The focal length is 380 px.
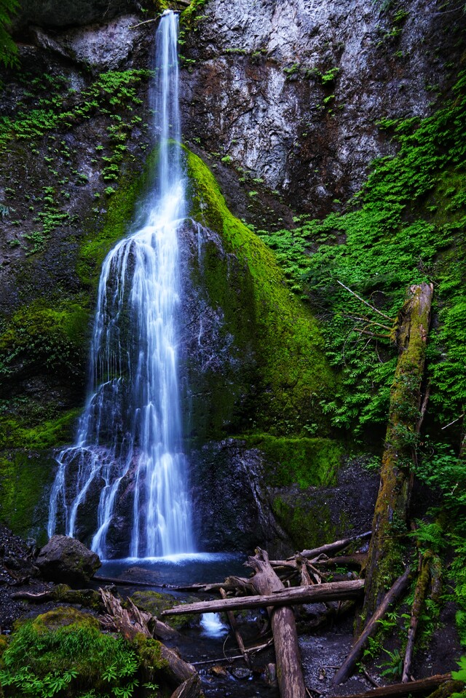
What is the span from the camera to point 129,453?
27.3 ft

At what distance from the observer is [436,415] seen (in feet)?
19.0

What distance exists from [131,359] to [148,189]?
6.72 metres

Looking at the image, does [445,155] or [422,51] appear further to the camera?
[422,51]

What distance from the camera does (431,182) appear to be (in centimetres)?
1001

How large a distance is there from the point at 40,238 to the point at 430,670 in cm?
1165

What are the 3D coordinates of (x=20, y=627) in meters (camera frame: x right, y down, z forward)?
(-1.83, 2.40, 3.30)

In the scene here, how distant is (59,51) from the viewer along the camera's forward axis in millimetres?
13898

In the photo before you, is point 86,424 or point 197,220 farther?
point 197,220

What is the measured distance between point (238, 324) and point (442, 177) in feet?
21.4

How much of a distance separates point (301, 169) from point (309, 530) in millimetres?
12535

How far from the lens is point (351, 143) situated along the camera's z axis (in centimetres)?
1330

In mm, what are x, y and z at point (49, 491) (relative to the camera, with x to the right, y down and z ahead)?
(-3654, 2848, 7648)

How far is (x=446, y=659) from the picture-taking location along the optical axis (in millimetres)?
2992

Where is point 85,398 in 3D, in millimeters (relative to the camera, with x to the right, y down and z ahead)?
(-3453, 1160, 8977)

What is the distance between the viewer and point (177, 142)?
1431 cm

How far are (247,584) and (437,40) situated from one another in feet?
50.5

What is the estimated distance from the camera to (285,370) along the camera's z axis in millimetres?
8703

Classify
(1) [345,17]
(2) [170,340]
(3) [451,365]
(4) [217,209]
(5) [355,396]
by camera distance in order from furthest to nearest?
(1) [345,17]
(4) [217,209]
(2) [170,340]
(5) [355,396]
(3) [451,365]

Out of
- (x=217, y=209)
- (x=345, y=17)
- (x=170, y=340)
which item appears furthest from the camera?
(x=345, y=17)

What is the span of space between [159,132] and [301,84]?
5.74 metres

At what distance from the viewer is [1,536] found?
6.77 metres

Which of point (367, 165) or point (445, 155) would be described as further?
point (367, 165)
